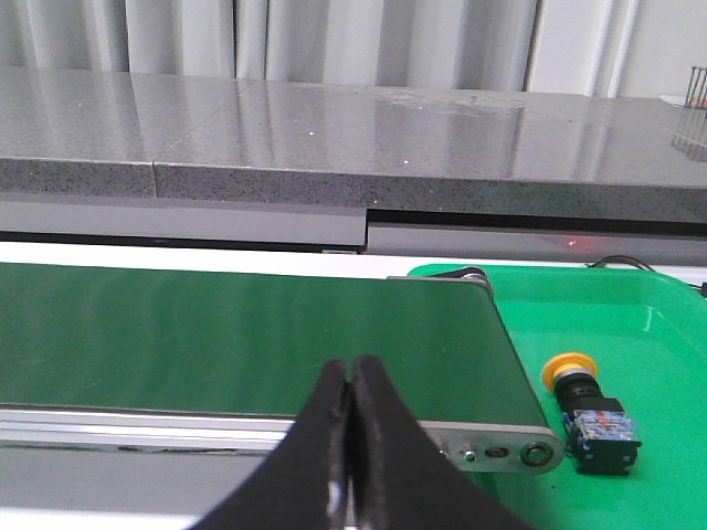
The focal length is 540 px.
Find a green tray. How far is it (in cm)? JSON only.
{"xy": [619, 320], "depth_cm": 49.9}
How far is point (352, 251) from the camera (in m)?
0.618
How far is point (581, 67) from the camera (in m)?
1.124
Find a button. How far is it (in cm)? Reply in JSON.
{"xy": [588, 401], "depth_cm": 34.6}
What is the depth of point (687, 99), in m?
1.121
